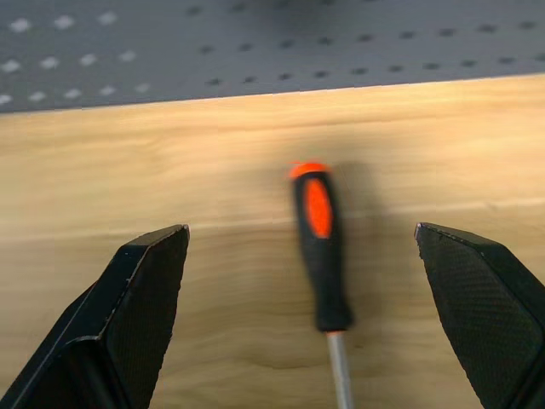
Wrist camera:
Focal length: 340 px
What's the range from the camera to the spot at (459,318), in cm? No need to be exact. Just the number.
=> 8
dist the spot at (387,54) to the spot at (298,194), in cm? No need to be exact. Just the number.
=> 12
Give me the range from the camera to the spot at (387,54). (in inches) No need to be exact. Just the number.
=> 8
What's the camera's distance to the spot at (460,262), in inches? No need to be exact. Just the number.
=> 3
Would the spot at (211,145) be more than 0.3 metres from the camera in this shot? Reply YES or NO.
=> NO
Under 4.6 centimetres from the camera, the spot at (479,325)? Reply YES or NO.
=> NO
